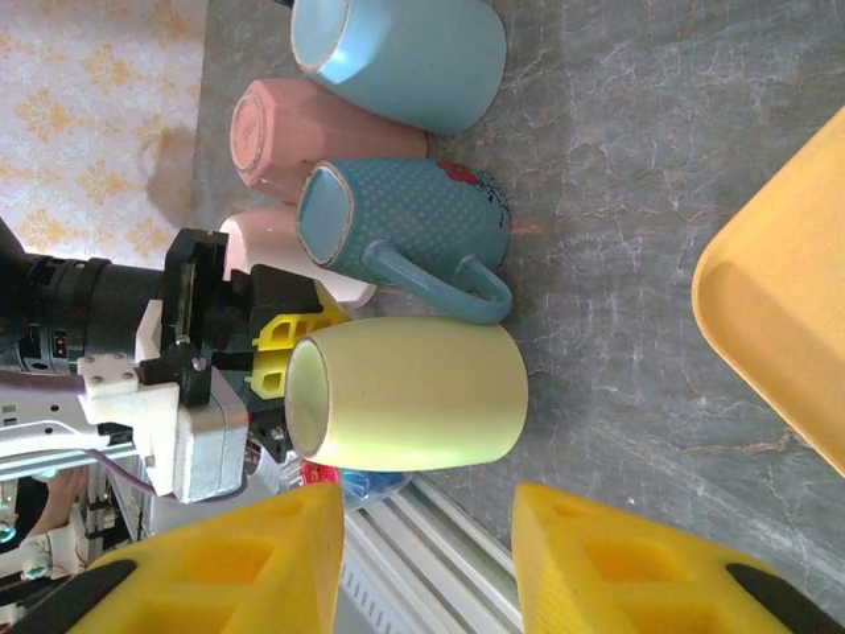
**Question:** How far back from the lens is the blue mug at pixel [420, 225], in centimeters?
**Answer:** 27.4 cm

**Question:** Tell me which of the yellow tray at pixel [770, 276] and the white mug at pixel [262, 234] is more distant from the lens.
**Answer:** the white mug

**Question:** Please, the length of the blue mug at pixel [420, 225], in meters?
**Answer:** 0.120 m

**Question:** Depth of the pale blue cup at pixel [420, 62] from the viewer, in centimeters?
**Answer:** 27.4 cm

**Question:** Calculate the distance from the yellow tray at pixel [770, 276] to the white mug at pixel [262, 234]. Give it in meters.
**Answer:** 0.287 m

